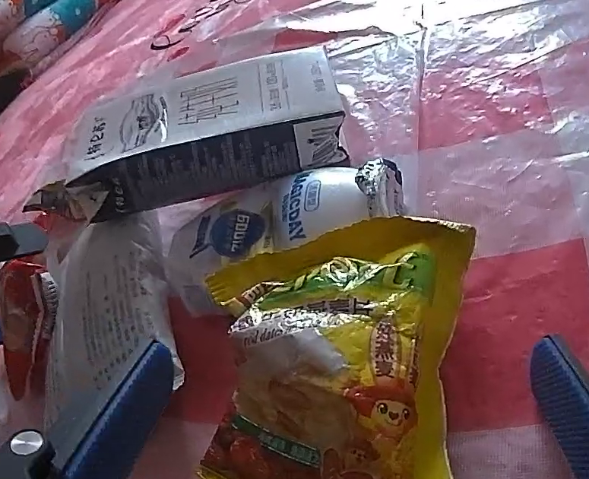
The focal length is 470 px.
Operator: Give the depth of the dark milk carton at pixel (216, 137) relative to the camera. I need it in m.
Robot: 0.187 m
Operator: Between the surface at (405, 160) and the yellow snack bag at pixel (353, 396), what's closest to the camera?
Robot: the yellow snack bag at pixel (353, 396)
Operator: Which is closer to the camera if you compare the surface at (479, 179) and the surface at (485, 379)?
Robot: the surface at (485, 379)
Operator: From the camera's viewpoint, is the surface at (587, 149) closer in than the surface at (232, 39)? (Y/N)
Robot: Y
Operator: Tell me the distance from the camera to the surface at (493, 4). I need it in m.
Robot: 0.225 m
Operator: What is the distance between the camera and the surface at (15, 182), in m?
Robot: 0.888 m
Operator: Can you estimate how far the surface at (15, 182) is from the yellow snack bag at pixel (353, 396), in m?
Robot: 1.017 m
